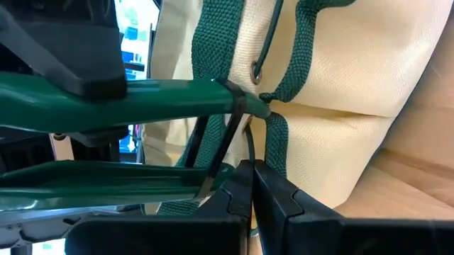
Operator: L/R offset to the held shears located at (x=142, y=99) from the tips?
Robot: Left: 3.9 cm.
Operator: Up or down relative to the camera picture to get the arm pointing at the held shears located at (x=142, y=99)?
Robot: Up.
